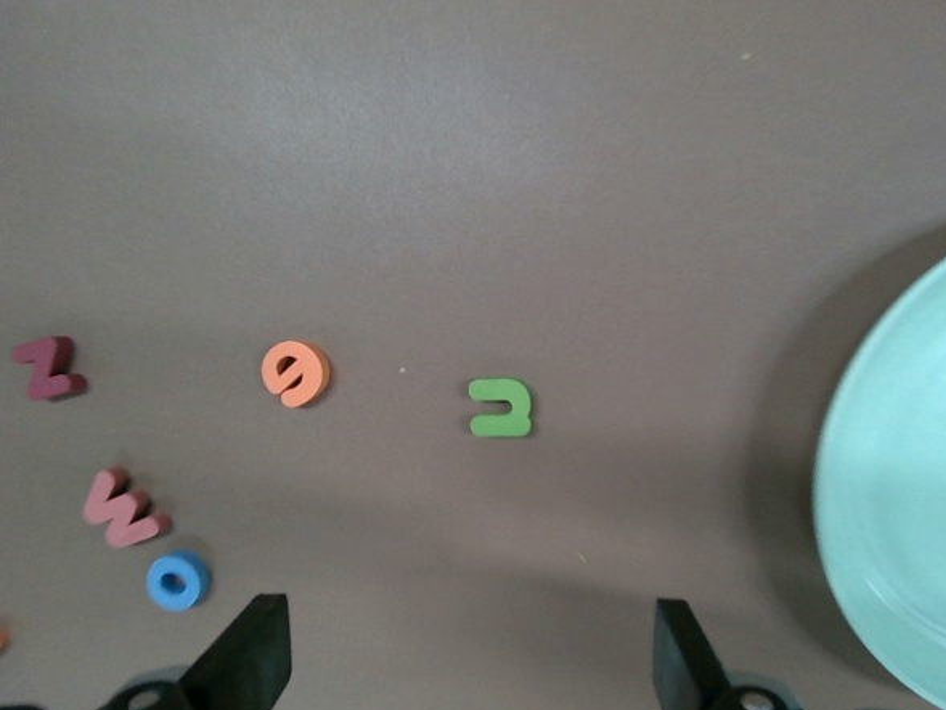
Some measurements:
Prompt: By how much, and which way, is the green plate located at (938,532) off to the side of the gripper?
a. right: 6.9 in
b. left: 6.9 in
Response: a

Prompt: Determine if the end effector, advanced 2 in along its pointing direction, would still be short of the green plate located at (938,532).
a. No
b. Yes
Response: b

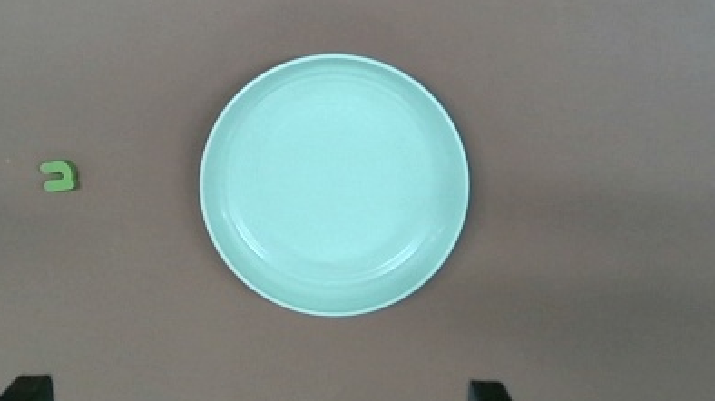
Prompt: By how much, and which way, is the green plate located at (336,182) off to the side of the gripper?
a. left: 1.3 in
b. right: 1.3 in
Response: b

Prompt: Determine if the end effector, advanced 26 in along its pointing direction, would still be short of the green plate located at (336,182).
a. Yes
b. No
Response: b

